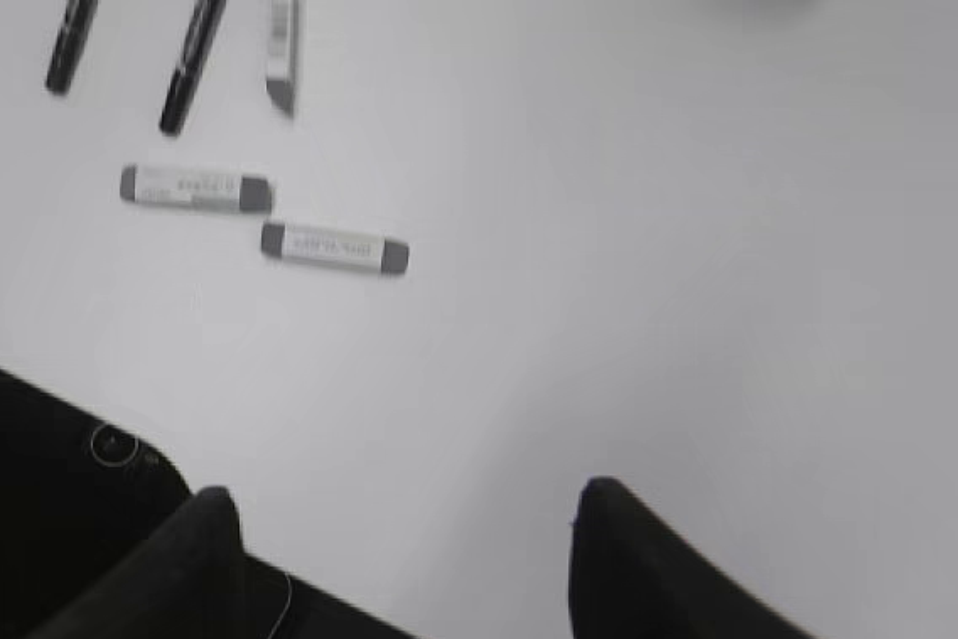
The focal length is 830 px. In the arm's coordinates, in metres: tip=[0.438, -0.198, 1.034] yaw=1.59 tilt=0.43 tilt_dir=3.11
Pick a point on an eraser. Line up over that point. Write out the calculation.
Eraser: pixel (296, 243)
Spot straight below the gripper: (391, 429)
Offset right in the picture ≈ -0.041 m
Offset up in the picture ≈ 0.083 m
Picture right, in the arm's axes = (cos(yaw), sin(yaw)) = (cos(1.59), sin(1.59)) = (-0.019, 1.000)
Picture up, in the arm's axes = (-sin(yaw), cos(yaw)) = (-1.000, -0.019)
Move = offset right * picture right + offset up * picture up = -0.041 * (-0.019, 1.000) + 0.083 * (-1.000, -0.019) = (-0.082, -0.043) m
New position = tip + move = (0.438, -0.198) + (-0.082, -0.043) = (0.356, -0.241) m
Length of the move = sqrt((-0.082)^2 + (-0.043)^2) = 0.093 m
Lined up already (within 0.02 m)? 0.093 >= 0.02, so no
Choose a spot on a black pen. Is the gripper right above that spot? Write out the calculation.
Black pen: pixel (206, 32)
Spot straight below the gripper: (391, 429)
Offset right in the picture ≈ -0.079 m
Offset up in the picture ≈ 0.174 m
Picture right, in the arm's axes = (cos(yaw), sin(yaw)) = (cos(1.59), sin(1.59)) = (-0.019, 1.000)
Picture up, in the arm's axes = (-sin(yaw), cos(yaw)) = (-1.000, -0.019)
Move = offset right * picture right + offset up * picture up = -0.079 * (-0.019, 1.000) + 0.174 * (-1.000, -0.019) = (-0.172, -0.082) m
New position = tip + move = (0.438, -0.198) + (-0.172, -0.082) = (0.266, -0.280) m
Length of the move = sqrt((-0.172)^2 + (-0.082)^2) = 0.191 m
Lined up (within 0.02 m)? 0.191 >= 0.02, so no
